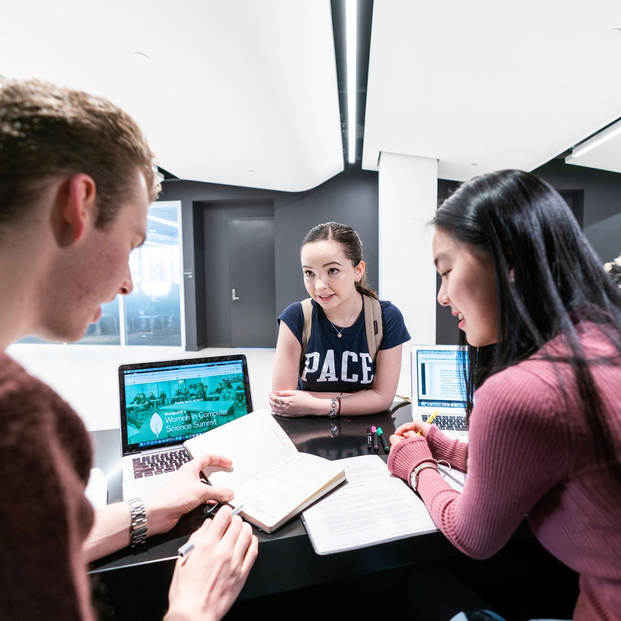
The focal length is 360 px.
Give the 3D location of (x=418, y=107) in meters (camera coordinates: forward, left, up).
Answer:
(3.61, -1.08, 2.03)

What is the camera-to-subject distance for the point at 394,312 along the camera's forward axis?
1624 mm

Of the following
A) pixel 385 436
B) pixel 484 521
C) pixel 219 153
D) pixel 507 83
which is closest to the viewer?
pixel 484 521

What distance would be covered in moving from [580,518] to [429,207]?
15.7ft

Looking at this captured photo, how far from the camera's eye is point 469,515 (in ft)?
2.08

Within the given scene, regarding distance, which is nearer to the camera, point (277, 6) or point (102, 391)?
point (277, 6)

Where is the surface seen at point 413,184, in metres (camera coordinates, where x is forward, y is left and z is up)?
(4.83, -1.39, 1.69)

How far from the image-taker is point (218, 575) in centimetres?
61

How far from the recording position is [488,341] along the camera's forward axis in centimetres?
76

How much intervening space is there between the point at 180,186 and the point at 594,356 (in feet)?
21.9

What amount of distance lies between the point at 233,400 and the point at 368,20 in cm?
356

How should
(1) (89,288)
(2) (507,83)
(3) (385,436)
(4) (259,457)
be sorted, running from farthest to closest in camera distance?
1. (2) (507,83)
2. (3) (385,436)
3. (4) (259,457)
4. (1) (89,288)

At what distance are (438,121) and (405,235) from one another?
139 cm

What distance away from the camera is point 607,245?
18.5 feet

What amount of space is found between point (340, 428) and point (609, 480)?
2.78ft

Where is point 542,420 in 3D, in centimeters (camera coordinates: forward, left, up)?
(52, -33, -16)

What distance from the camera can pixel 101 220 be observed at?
0.50 meters

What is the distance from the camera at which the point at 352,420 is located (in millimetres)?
1362

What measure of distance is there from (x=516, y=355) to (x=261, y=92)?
338cm

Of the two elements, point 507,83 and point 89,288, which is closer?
point 89,288

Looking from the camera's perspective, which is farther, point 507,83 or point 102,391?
point 102,391

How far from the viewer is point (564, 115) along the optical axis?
144 inches

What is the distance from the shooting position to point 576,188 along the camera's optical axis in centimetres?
554
